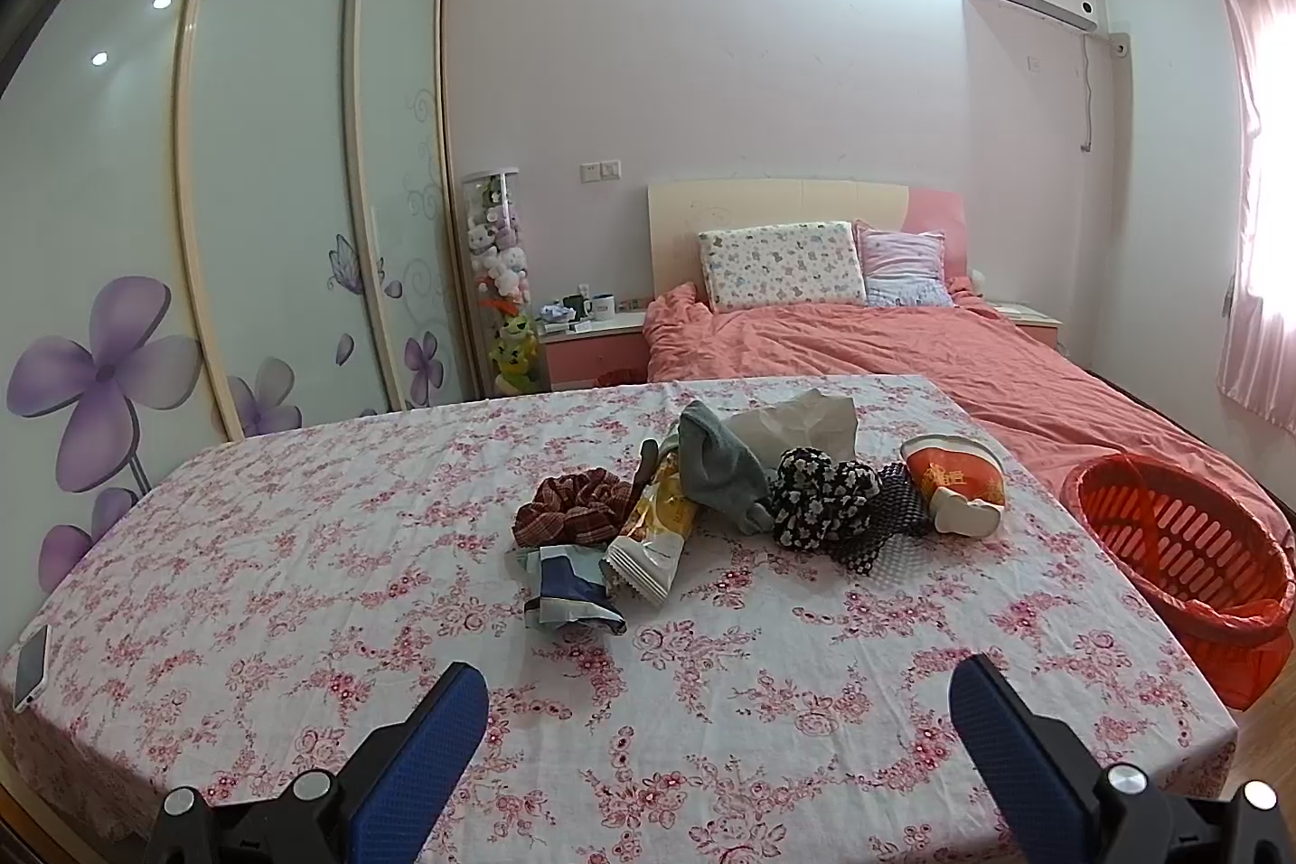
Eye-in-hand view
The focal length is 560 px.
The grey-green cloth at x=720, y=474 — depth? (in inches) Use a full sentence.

The estimated depth of the grey-green cloth at x=720, y=474 from the camera is 15.3 in.

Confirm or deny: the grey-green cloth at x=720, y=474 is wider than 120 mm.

No

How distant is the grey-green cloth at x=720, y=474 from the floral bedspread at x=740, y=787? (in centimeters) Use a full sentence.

The distance from the floral bedspread at x=740, y=787 to the grey-green cloth at x=720, y=474 is 21.6 cm.

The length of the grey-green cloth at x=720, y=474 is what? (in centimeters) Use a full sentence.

In the real world, the longest dimension of the grey-green cloth at x=720, y=474 is about 9.8 cm.

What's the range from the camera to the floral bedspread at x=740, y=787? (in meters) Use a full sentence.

The floral bedspread at x=740, y=787 appears at a camera distance of 0.234 m.

